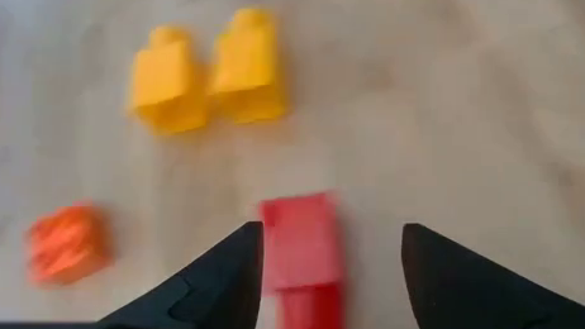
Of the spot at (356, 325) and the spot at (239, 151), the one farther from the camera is the spot at (239, 151).
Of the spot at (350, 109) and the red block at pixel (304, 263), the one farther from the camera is the spot at (350, 109).
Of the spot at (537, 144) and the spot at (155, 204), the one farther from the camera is the spot at (155, 204).
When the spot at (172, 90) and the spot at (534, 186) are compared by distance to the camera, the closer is the spot at (534, 186).
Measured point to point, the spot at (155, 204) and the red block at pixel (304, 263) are ten centimetres apart.
